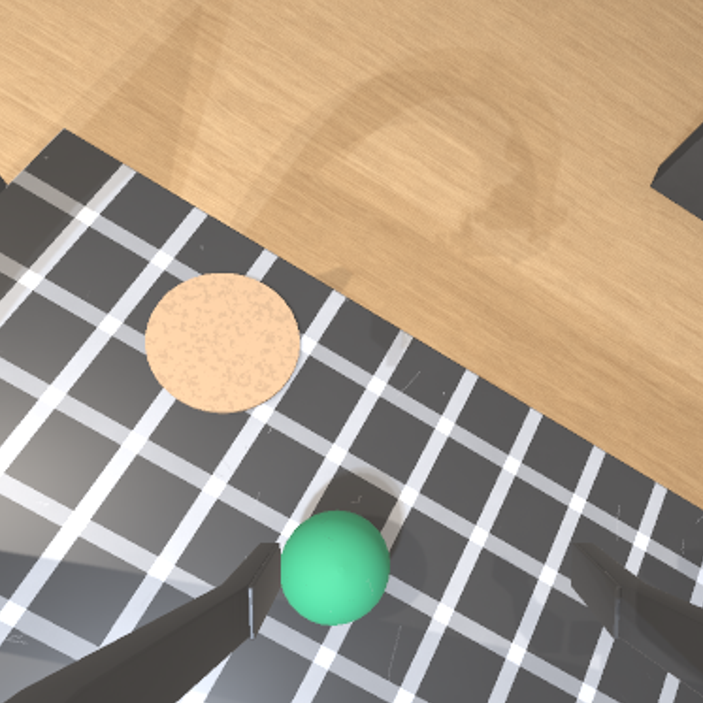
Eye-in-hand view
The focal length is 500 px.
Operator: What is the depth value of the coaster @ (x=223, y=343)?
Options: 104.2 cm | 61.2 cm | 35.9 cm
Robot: 35.9 cm
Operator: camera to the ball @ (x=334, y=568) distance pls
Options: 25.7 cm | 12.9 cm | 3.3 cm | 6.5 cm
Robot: 25.7 cm
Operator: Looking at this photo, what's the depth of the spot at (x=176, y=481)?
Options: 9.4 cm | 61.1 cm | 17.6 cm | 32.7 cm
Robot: 32.7 cm
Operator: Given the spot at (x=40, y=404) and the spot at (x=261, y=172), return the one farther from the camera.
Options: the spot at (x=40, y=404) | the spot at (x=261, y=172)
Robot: the spot at (x=261, y=172)
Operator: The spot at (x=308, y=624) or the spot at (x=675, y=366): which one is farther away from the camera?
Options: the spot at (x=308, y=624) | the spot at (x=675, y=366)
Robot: the spot at (x=675, y=366)
